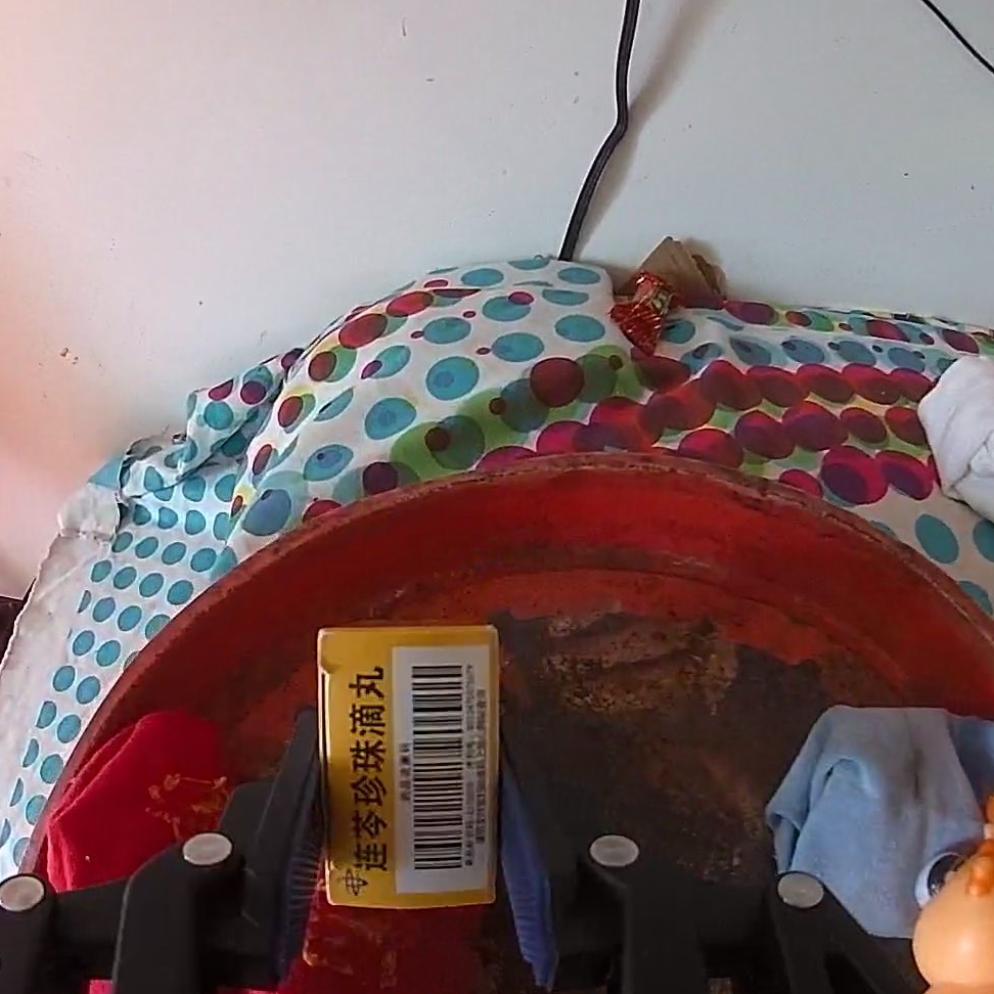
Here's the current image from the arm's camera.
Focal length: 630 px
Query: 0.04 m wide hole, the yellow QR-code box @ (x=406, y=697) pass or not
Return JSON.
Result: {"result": true}
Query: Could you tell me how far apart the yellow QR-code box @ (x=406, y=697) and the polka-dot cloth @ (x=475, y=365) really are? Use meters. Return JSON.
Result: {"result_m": 0.210}
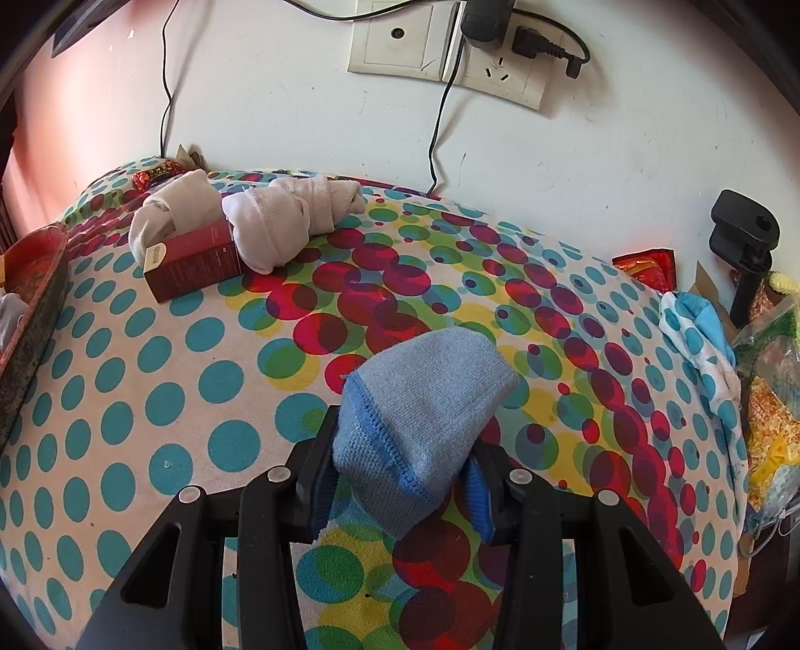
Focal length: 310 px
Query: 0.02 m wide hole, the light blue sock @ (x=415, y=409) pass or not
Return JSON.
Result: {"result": false}
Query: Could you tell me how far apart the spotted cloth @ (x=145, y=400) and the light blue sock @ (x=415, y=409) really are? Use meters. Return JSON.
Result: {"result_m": 0.132}
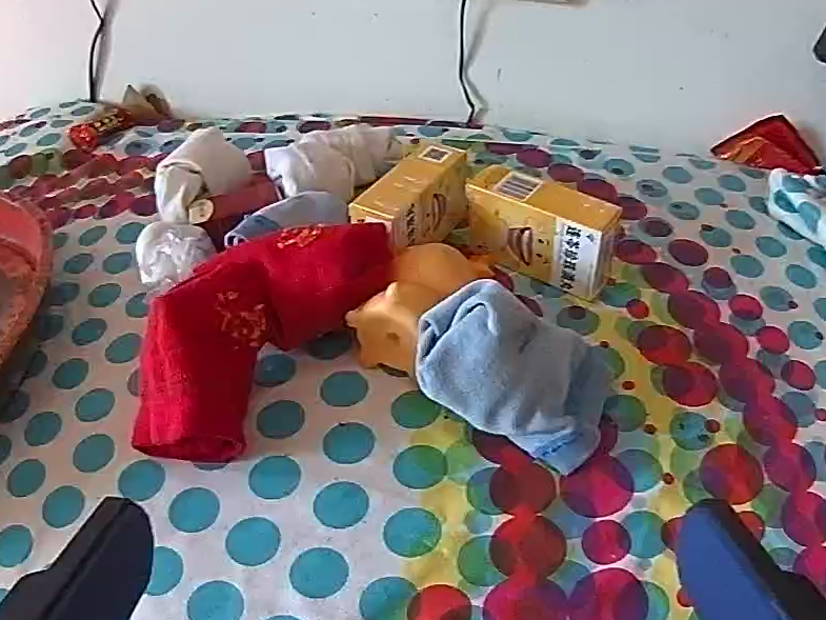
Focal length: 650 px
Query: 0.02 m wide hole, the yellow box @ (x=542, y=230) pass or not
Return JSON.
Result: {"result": false}
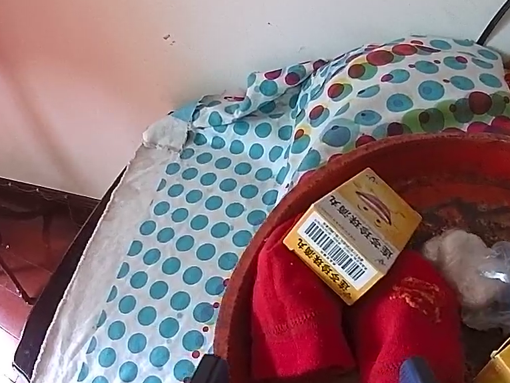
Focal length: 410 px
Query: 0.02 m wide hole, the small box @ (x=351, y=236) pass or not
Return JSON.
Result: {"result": false}
